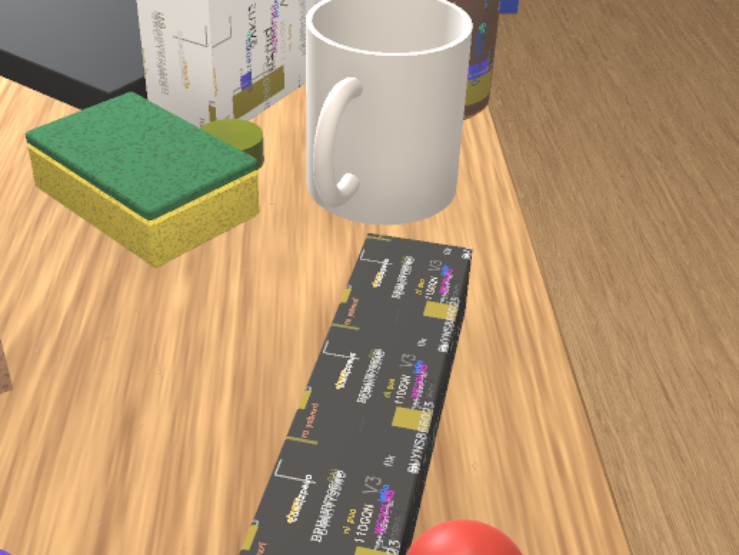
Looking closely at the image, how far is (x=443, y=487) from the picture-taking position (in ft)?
1.227

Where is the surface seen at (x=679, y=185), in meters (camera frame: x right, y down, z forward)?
(0.624, -0.185, 1.985)

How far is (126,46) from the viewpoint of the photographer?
0.631m

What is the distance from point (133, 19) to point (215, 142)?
0.676 ft

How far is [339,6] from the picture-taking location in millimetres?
515

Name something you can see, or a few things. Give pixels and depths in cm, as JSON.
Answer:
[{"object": "mug", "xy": [385, 103], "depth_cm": 47.1}, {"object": "sponge", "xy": [145, 176], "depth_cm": 48.0}, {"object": "box", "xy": [39, 27], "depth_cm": 65.1}]

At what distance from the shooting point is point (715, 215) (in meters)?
1.900

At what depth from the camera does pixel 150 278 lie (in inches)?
18.56

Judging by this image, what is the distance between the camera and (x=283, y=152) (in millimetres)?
571

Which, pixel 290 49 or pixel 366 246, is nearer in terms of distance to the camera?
pixel 366 246

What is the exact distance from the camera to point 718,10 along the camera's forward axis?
8.969 feet

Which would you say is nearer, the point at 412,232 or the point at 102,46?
the point at 412,232

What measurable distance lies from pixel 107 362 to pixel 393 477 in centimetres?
15.6

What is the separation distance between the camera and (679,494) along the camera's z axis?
4.404 ft

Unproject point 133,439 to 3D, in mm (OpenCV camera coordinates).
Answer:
(-93, 64, 388)

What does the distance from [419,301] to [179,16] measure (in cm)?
24.1

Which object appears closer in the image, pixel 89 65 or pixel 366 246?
pixel 366 246

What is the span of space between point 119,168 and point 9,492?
0.181 meters
